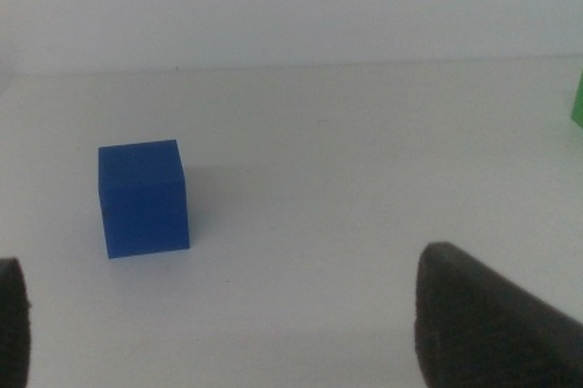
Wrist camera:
(1) With the gripper opened to 30 mm, will the blue cube near (143, 198) fit between the fingers? Write 1 for yes and 0 for no.
Solution: 0
(2) Find the distance between the blue cube near (143, 198) and the camera.
Solution: About 362 mm.
